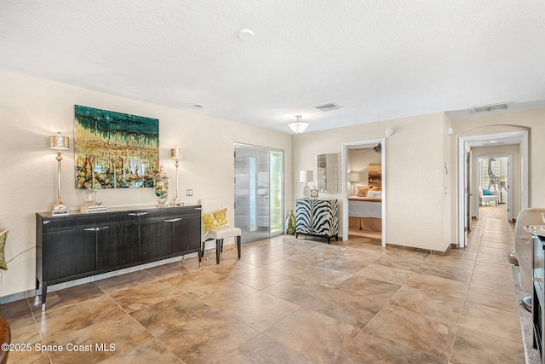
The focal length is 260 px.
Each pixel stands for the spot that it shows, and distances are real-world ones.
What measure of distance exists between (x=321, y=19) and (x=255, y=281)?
307 centimetres

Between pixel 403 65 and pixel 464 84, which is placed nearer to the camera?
pixel 403 65

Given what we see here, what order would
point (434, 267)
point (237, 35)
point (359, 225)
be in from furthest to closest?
1. point (359, 225)
2. point (434, 267)
3. point (237, 35)

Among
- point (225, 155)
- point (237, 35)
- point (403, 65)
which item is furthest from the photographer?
point (225, 155)

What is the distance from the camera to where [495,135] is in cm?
491

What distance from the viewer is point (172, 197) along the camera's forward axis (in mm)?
4418

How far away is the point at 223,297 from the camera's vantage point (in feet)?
9.99

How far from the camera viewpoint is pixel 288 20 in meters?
2.06

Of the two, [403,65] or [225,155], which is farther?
[225,155]

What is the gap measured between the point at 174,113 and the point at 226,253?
268cm

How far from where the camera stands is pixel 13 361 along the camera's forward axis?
1.97 metres

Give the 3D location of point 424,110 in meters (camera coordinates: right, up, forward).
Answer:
(2.67, 1.25, 4.61)

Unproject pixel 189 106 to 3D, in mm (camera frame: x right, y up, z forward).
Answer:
(-1366, 1247, 4328)

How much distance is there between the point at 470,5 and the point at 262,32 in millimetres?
1541

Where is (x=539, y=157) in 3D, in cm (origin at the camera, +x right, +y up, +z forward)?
(448, 41, 442)

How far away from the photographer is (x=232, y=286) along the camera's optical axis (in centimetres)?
336

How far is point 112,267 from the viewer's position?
10.9ft

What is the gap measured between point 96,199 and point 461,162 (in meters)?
6.48

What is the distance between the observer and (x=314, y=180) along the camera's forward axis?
6.51m

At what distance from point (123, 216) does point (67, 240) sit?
61 centimetres

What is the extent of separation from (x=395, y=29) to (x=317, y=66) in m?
0.87

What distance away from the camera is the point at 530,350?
2053mm

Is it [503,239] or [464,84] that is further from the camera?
[503,239]
